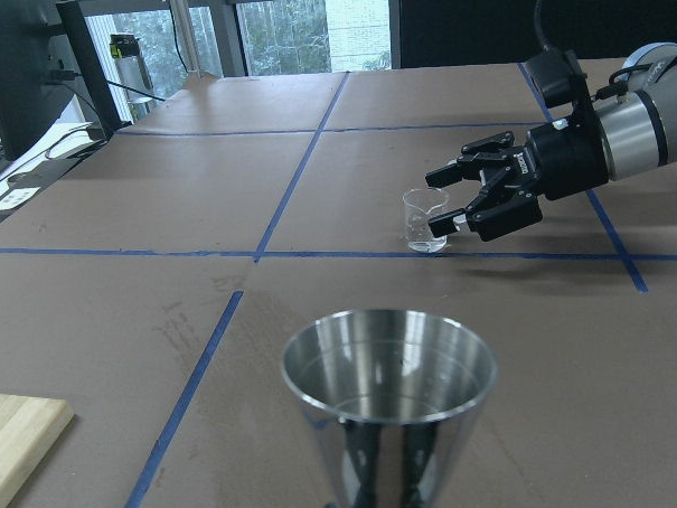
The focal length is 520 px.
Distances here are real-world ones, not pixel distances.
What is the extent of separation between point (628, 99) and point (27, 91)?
3.014 feet

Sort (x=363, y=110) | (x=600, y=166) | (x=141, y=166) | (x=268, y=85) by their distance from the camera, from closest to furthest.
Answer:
(x=600, y=166) < (x=141, y=166) < (x=363, y=110) < (x=268, y=85)

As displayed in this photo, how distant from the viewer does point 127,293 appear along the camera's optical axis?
0.564 metres

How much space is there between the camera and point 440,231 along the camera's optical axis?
53.9cm

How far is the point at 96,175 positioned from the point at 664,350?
0.816 m

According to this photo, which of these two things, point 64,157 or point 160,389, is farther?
point 64,157

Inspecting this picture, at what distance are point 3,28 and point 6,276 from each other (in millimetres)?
457

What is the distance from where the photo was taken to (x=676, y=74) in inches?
17.22

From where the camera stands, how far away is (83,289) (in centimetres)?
58.0

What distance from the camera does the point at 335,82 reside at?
1.197 m

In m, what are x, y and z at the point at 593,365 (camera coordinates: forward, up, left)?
(0.417, -0.090, -0.206)

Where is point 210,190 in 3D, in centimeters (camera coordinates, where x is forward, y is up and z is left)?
(76.3, 9.2, 18.6)

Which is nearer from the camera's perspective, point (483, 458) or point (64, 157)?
point (483, 458)

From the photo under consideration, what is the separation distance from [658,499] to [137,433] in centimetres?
36.6

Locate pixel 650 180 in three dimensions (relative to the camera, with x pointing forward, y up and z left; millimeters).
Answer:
(664, 94, -402)

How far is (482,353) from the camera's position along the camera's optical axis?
0.254 metres

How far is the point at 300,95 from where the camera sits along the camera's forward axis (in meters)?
1.134

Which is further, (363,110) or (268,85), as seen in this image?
(268,85)

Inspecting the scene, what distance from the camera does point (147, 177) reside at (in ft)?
2.714

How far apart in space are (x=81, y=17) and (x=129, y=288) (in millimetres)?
692

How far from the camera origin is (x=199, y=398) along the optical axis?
429 mm

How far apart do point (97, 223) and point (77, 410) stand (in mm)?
345

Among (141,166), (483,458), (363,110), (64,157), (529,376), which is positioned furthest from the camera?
(64,157)
